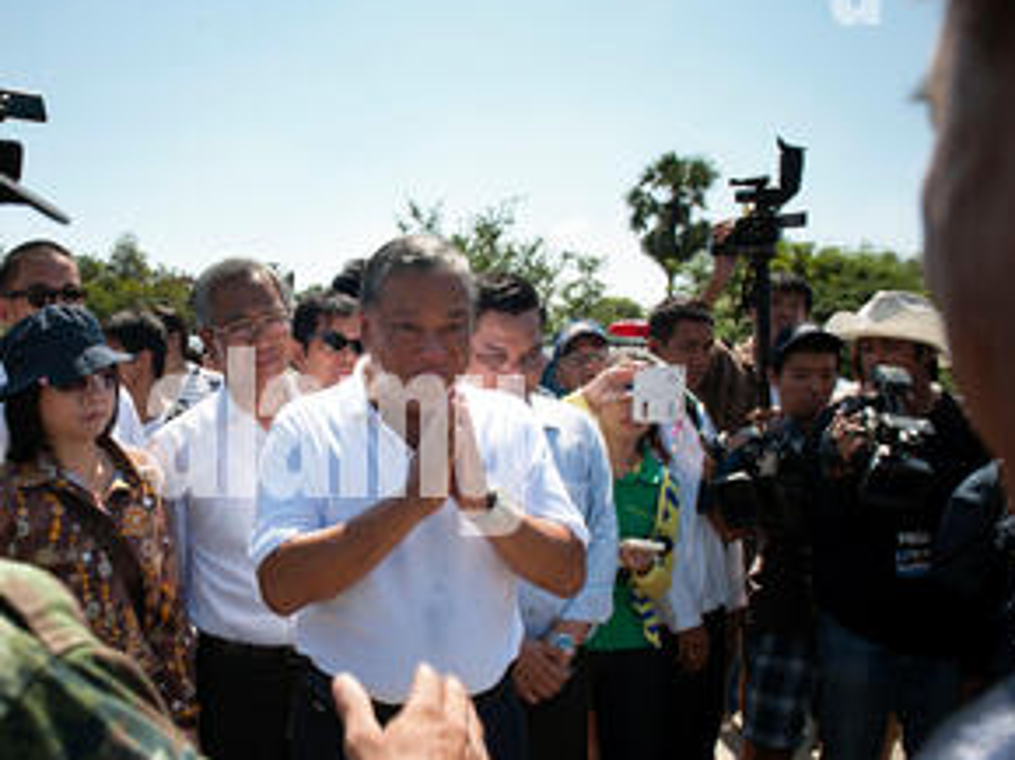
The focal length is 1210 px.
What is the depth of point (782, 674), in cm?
291.2
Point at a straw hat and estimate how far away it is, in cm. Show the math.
Location: (894, 320)
Opposite edges: (831, 320), (943, 323)
Apparent size = √((943 − 831)² + (323 − 320)²) = 112 px
Real size ≈ 28.6 cm
Depth = focal length × real size ÷ apparent size = 1210 × 28.6 ÷ 112 = 309.0 cm
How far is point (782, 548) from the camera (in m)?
2.926
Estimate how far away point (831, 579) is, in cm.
275.1
